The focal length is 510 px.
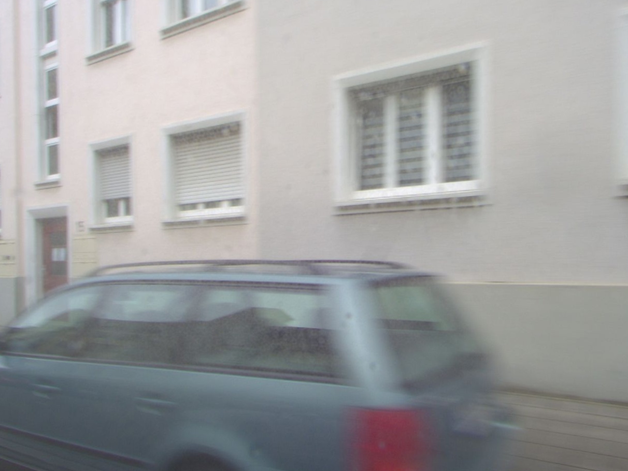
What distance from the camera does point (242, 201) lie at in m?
8.18

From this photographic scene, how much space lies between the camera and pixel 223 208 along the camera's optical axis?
27.4 feet

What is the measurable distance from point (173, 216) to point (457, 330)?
6.88 metres

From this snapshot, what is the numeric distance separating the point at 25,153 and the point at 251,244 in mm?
6938

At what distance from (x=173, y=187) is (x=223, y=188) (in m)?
1.07

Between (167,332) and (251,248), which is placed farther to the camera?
(251,248)

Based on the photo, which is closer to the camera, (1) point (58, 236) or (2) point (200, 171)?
(2) point (200, 171)

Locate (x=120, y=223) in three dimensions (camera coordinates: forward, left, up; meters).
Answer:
(9.52, 3.54, 0.20)

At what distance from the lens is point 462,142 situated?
5.96 m

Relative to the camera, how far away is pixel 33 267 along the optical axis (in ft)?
37.2

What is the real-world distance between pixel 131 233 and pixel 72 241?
5.90 feet

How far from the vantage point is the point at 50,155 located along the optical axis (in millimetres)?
11376

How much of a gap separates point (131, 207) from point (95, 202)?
4.08 ft

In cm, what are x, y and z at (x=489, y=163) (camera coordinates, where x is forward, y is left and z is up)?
(542, -187, 73)

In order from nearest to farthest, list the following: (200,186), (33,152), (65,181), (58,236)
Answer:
(200,186) < (65,181) < (33,152) < (58,236)

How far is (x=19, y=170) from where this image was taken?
11565 mm

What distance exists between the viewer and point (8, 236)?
11660 millimetres

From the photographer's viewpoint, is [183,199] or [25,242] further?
[25,242]

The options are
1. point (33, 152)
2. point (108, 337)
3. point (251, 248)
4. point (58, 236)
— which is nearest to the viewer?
point (108, 337)

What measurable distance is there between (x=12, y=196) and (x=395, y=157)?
9.37m

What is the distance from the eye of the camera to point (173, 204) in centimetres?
882

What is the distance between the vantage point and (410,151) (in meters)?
6.21

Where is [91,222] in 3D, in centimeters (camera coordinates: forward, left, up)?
(993, 425, 24)
